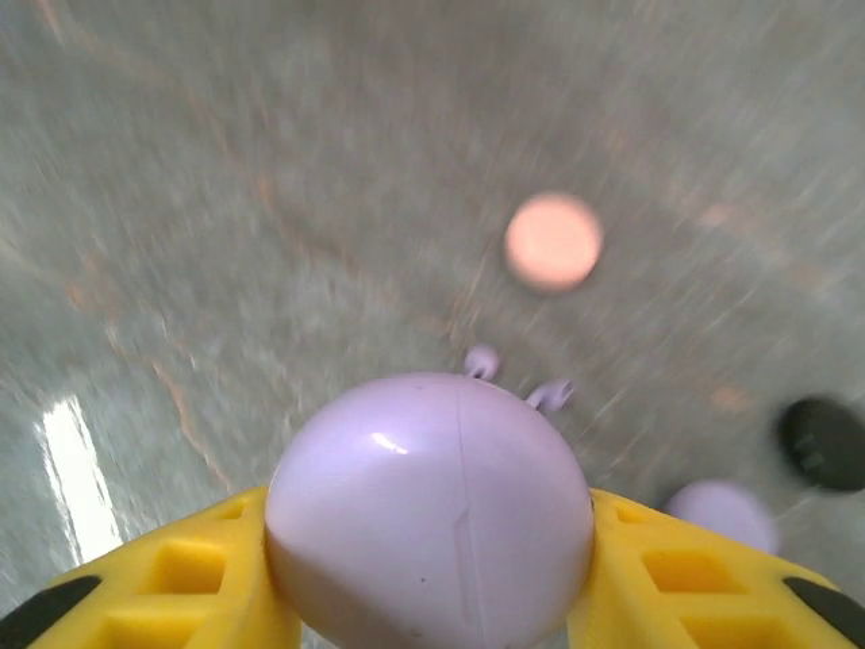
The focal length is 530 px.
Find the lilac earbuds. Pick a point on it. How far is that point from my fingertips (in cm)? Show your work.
Where the fingertips would meet: at (440, 518), depth ≈ 9.3 cm
Lilac earbuds: at (480, 361), depth ≈ 25.4 cm
Forward = object depth − fingertip depth = 25.4 − 9.3 = 16.1 cm
Right of the fingertips ≈ 2.0 cm
Down from the fingertips ≈ -1.5 cm
Distance = √(forward² + right² + down²) = √(16.1² + 2.0² + (-1.5)²) = 16.3 cm
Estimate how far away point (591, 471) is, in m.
0.256
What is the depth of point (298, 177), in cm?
28.3
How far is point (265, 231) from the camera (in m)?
0.270
